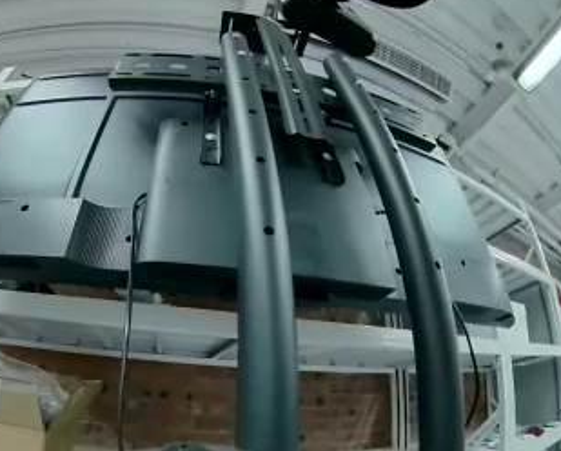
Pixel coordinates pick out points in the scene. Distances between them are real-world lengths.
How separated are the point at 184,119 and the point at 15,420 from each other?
62.4cm

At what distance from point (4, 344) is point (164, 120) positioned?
1168 mm

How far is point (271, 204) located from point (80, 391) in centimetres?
51.0

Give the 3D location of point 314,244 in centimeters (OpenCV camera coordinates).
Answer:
(4.5, 2.4, 38.0)

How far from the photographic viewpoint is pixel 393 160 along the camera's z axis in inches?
16.21

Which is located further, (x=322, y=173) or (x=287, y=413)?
(x=322, y=173)

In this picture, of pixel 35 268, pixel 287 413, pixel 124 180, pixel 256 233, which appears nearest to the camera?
pixel 287 413

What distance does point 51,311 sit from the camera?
0.385 meters

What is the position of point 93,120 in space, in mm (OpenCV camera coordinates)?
(-338, -229, 463)

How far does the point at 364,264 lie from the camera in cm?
38.7

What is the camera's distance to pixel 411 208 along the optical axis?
36.3 centimetres

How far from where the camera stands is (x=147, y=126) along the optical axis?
1.579 feet

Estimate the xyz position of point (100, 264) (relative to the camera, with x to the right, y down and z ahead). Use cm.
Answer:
(-20.6, 3.7, 27.4)

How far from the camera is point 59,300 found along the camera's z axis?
40.0 cm

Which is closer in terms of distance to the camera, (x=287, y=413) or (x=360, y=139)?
(x=287, y=413)

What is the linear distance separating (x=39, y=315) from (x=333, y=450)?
1330 mm

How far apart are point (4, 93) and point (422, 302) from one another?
1.324 meters

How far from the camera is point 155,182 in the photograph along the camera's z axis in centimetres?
36.5

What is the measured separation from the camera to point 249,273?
20.5cm

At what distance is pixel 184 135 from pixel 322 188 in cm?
23.3

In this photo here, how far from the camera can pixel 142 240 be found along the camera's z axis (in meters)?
0.301

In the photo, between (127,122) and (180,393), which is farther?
(180,393)

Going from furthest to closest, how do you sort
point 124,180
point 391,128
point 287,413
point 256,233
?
1. point 391,128
2. point 124,180
3. point 256,233
4. point 287,413
